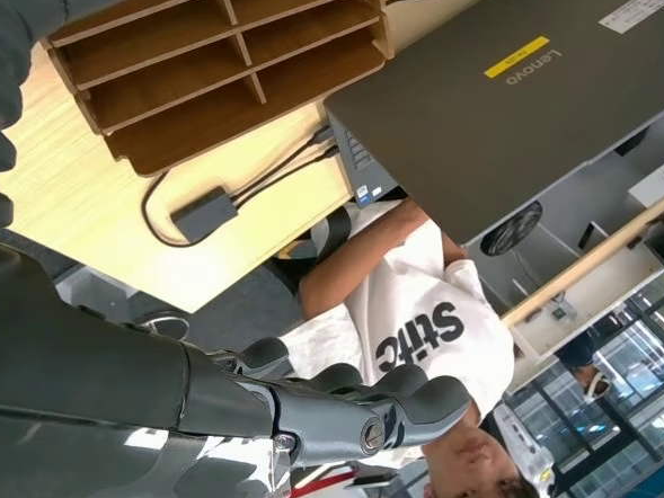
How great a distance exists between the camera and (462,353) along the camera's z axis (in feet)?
3.215

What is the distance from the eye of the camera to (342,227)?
886mm

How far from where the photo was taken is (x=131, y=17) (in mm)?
271

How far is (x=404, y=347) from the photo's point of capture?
975 millimetres

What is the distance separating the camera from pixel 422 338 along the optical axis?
98.9 centimetres

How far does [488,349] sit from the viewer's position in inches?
39.00

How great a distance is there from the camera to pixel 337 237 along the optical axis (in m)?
0.895
